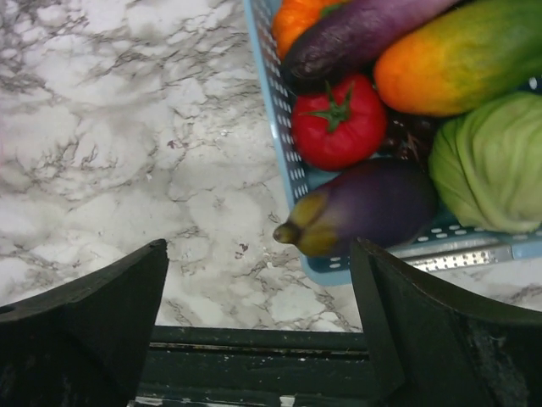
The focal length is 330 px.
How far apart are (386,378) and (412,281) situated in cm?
3.9

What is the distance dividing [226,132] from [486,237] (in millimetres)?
251

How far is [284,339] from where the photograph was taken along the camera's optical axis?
14.22 inches

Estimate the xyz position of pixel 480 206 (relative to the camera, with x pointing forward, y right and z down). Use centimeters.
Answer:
(22.4, 14.1, 0.0)

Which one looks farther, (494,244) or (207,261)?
(207,261)

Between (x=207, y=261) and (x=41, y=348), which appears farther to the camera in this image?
(x=207, y=261)

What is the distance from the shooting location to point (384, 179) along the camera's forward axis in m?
0.236

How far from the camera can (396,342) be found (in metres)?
0.099

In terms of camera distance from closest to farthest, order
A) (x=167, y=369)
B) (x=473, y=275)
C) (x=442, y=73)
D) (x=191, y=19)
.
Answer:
1. (x=442, y=73)
2. (x=473, y=275)
3. (x=191, y=19)
4. (x=167, y=369)

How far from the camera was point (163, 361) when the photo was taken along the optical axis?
39.8 cm

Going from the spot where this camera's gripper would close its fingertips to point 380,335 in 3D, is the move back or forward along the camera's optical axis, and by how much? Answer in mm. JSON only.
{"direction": "back", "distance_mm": 34}

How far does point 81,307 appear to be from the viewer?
8.3cm

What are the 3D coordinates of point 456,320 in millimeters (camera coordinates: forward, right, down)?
(66, 37, 23)

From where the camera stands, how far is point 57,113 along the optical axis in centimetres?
38.7

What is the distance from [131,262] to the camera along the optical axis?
11.6 centimetres

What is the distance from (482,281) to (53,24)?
529 millimetres

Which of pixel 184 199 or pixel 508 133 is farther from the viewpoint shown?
pixel 184 199

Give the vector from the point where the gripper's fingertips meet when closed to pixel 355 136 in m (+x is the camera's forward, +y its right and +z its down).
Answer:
(0.103, 0.068, -0.072)

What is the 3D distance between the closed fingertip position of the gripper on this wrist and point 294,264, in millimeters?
204

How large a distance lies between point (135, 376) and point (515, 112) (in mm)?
249

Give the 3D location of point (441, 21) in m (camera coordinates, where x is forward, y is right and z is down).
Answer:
(0.203, 0.104, -0.114)

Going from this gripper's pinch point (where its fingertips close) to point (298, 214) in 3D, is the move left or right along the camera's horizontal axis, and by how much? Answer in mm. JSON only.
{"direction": "right", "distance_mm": 22}

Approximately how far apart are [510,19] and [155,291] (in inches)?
9.32

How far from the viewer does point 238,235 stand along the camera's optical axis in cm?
35.6

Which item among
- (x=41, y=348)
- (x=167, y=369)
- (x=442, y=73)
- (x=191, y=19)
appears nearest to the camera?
(x=41, y=348)

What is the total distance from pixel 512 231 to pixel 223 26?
0.311 metres

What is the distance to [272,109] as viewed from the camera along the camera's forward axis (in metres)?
0.246
